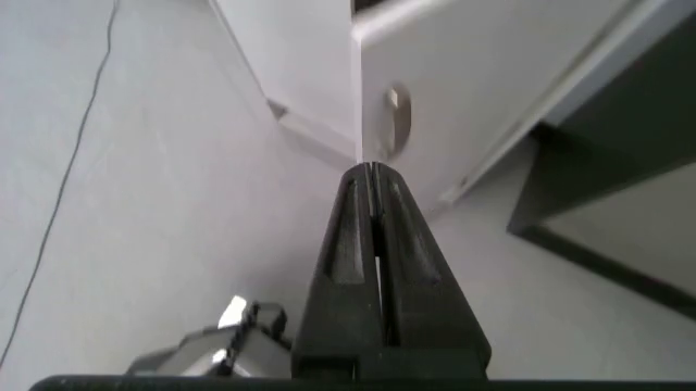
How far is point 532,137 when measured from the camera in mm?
975

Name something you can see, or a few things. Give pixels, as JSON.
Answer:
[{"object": "metal handle", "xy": [397, 114]}]

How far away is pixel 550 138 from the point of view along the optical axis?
0.92m

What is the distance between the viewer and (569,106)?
0.84 meters
